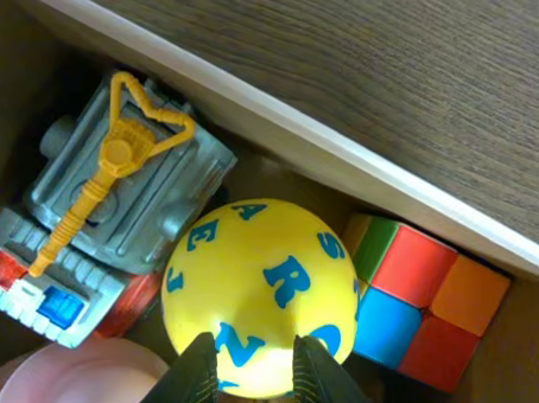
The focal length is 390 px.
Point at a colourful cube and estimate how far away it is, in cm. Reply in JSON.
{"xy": [443, 347], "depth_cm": 14.1}
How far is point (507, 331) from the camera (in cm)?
13.4
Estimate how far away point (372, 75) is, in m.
0.18
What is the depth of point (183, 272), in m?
0.12
